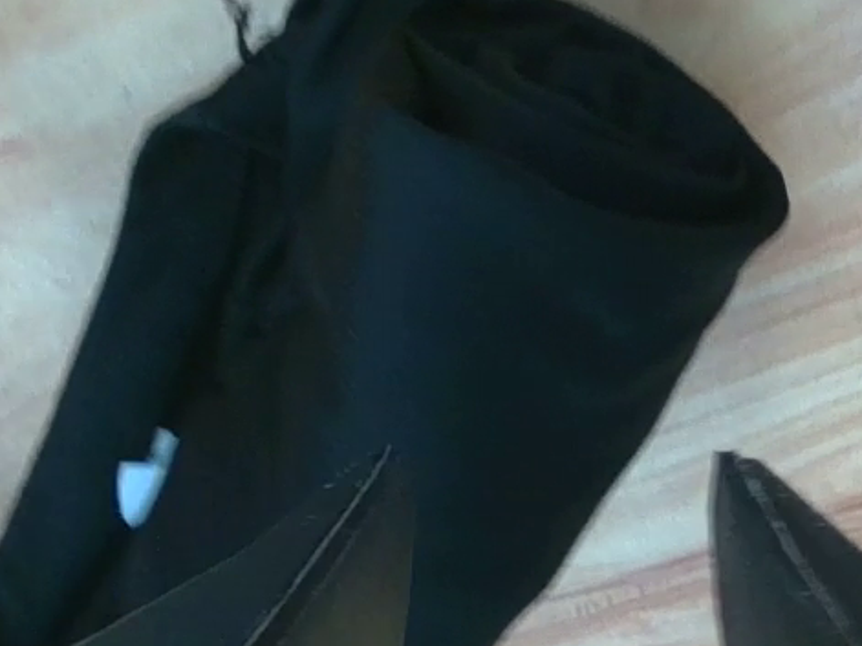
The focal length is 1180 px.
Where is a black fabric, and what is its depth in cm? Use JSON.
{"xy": [452, 211], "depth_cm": 18.9}
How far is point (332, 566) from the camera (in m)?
0.106
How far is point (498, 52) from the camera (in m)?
0.201
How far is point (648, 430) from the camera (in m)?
0.229
